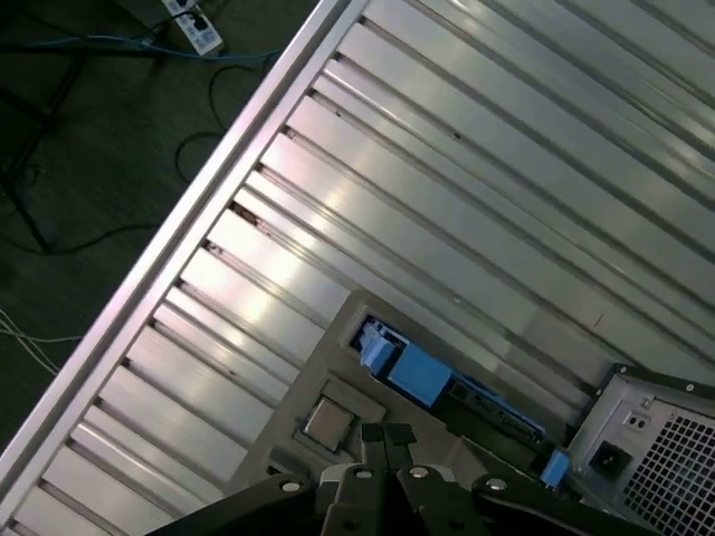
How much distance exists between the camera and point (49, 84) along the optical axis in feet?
3.852

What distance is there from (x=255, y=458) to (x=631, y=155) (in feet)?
1.383

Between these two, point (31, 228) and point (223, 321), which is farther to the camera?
point (31, 228)

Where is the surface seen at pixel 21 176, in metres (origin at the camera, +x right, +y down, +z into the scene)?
(-0.896, -0.259, 1.179)

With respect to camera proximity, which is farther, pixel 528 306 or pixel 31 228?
pixel 31 228

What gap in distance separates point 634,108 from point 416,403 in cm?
35.3

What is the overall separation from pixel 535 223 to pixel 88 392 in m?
0.408

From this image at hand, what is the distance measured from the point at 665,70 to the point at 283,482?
1.565 feet

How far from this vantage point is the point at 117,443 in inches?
14.52

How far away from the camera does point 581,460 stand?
1.186 ft

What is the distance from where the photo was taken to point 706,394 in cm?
28.3

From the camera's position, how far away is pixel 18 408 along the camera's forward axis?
1169 mm

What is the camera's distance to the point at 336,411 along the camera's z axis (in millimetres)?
359

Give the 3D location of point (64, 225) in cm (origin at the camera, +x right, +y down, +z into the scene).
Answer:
(-78.1, -13.0, 118.0)

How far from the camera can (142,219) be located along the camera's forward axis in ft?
3.889

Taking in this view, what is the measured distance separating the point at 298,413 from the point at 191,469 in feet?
0.343

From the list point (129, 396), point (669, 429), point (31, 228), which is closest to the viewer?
point (669, 429)

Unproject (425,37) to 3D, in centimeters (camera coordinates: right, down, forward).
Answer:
(6.2, -21.0, 39.2)

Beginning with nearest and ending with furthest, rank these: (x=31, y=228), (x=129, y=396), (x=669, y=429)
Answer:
(x=669, y=429)
(x=129, y=396)
(x=31, y=228)

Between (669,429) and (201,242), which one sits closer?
(669,429)

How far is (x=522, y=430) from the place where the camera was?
0.225m

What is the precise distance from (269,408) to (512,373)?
0.685ft

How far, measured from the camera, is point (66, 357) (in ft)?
3.826
